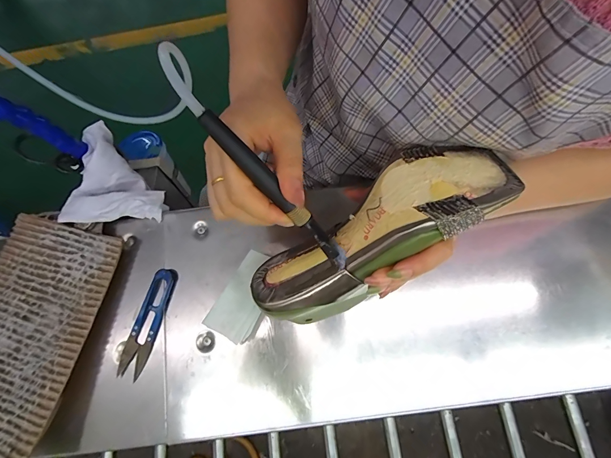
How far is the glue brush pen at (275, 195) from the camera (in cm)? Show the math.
Edges: (202, 111), (344, 266)
Actual span parallel to the image plane ≈ 14.5 cm
Apparent span = sqrt((344 - 202)^2 + (266 - 111)^2) = 210 px
Focal length ≈ 320 px
Distance from the camera = focal length * actual span / apparent span = 320 * 14.5 / 210 = 22.1 cm
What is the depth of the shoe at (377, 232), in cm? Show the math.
Edges: (260, 309), (493, 152)
Actual span parallel to the image plane ≈ 22.3 cm
Apparent span = sqrt((493 - 260)^2 + (309 - 152)^2) = 281 px
Distance from the camera = focal length * actual span / apparent span = 320 * 22.3 / 281 = 25.4 cm
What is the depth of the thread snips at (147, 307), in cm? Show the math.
Edges: (165, 268), (122, 376)
Actual span parallel to the image plane ≈ 12.7 cm
Apparent span = sqrt((165 - 122)^2 + (376 - 268)^2) = 116 px
Distance from the camera = focal length * actual span / apparent span = 320 * 12.7 / 116 = 35.0 cm
